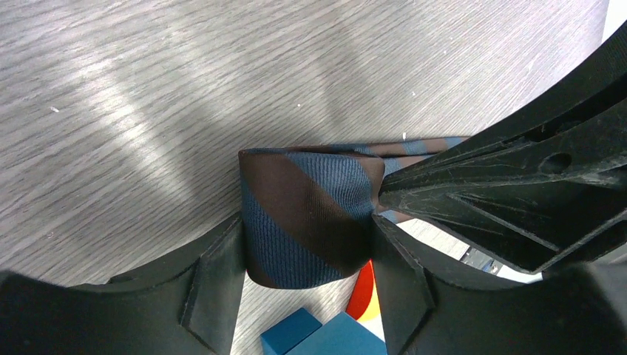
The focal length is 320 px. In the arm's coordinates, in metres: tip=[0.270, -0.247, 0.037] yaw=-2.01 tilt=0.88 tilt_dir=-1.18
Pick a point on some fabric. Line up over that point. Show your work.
Fabric: at (310, 185)
Where the gripper would land: (306, 217)
Error right in the image ≈ -0.016 m
Error up in the image ≈ 0.023 m
Image right, in the arm's axes = (cos(yaw), sin(yaw)) = (cos(-2.01), sin(-2.01)) = (-0.425, -0.905)
Image up, in the arm's axes = (-sin(yaw), cos(yaw)) = (0.905, -0.425)
Move = error right · image right + error up · image up = -0.016 · (-0.425, -0.905) + 0.023 · (0.905, -0.425) = (0.028, 0.005) m
New position = tip + move = (0.270, -0.247) + (0.028, 0.005) = (0.298, -0.242) m
Distance to move = √(0.028² + 0.005²) = 0.028 m
Lined up before the move (within 0.02 m)? 0.028 ≥ 0.02, so no
